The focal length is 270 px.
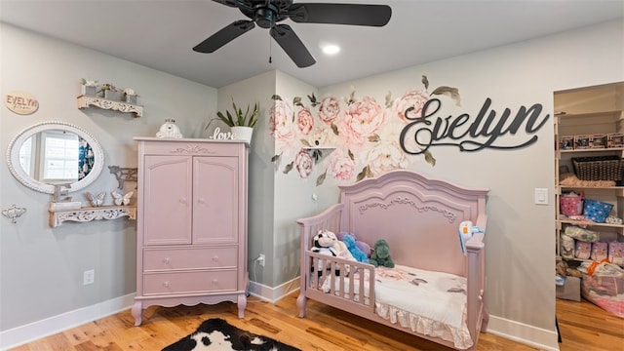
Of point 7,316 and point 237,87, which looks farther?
point 237,87

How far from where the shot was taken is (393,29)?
1936 millimetres

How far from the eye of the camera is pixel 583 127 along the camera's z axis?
2.98 metres

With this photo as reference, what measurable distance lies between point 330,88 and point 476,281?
2.37 m

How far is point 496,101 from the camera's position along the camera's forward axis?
7.14ft

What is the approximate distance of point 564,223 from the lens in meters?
2.95

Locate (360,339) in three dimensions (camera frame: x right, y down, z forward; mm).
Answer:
(364, 1240, 2025)

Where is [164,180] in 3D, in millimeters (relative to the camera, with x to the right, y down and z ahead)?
(-1241, 45, 2256)

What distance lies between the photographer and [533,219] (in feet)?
6.65

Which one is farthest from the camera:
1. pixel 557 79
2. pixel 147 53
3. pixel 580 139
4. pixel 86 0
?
pixel 580 139

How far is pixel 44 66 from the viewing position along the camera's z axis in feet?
6.79

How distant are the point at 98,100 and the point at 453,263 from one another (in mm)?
3276

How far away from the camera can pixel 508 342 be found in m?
2.02

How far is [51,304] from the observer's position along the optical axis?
6.87 ft

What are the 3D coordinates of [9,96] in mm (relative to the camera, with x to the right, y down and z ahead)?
(-2169, -569, 1923)

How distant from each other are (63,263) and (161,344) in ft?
3.51

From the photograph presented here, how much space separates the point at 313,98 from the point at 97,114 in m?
2.08

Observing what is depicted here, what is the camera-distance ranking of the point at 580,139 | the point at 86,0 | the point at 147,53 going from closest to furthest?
1. the point at 86,0
2. the point at 147,53
3. the point at 580,139

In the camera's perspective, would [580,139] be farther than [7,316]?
Yes

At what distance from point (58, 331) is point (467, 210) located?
3.40 metres

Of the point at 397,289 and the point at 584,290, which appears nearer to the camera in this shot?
the point at 397,289

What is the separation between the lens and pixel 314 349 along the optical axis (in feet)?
6.24

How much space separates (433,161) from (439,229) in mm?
612
